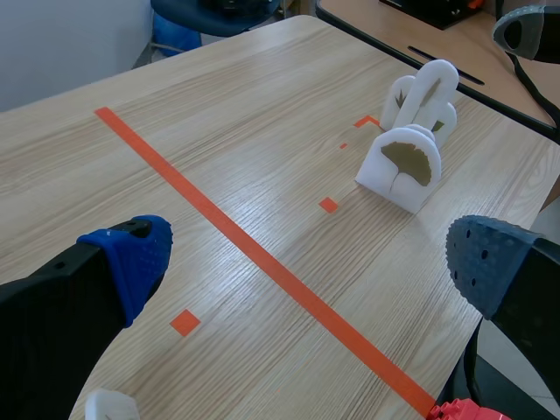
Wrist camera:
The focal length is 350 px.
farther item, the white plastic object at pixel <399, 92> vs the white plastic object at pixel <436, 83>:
The white plastic object at pixel <399, 92>
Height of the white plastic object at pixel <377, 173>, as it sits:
98mm
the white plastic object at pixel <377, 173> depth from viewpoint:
436mm
